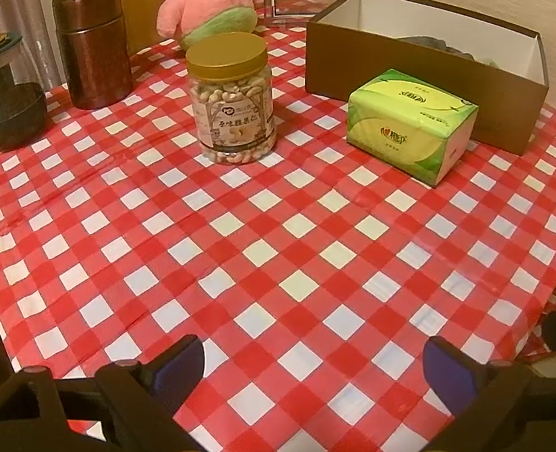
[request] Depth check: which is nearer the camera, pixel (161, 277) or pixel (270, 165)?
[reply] Pixel (161, 277).
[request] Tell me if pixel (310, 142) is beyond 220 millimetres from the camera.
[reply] Yes.
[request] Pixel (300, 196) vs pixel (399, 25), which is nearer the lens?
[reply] Pixel (300, 196).
